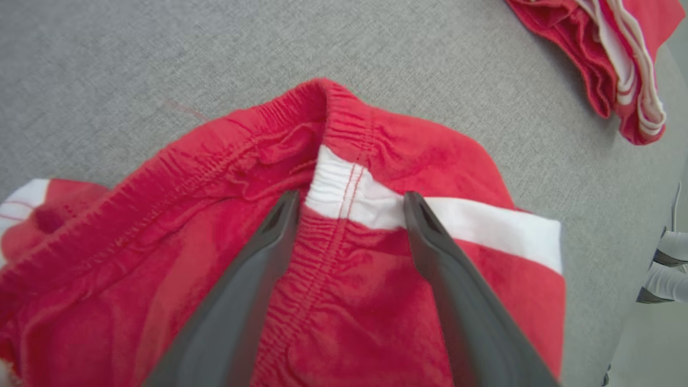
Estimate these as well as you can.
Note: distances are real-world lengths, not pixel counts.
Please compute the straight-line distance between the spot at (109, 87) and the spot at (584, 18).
27.5 cm
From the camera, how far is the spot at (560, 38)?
17.5 cm
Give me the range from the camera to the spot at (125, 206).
8.9 cm
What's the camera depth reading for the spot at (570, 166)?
17.6 cm
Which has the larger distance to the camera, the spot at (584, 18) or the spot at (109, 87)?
The spot at (584, 18)
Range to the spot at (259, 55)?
12.9 cm
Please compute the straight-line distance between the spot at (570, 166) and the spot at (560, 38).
8.9 cm
